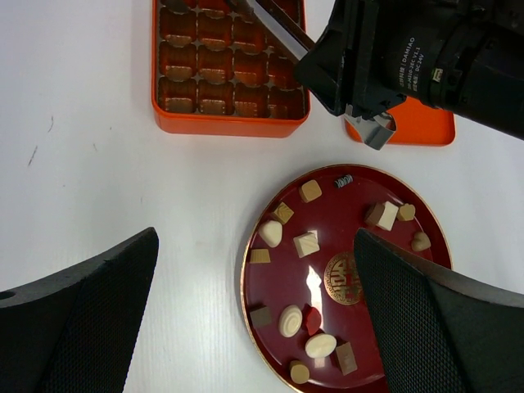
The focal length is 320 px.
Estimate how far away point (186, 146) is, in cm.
40.2
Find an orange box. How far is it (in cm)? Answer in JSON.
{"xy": [221, 81], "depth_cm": 39.5}
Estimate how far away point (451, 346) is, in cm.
7.6
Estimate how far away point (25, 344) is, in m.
0.07
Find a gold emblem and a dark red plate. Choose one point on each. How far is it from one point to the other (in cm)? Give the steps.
Gold emblem: pixel (342, 284), depth ~ 42.6 cm
Dark red plate: pixel (291, 280), depth ~ 40.9 cm
Difference in the image plane ~ 7.0 cm
Depth difference = 42.6 - 40.9 = 1.7 cm
Total distance = sqrt(difference in the image plane**2 + depth difference**2) = sqrt(7.0**2 + 1.7**2) = 7.2 cm
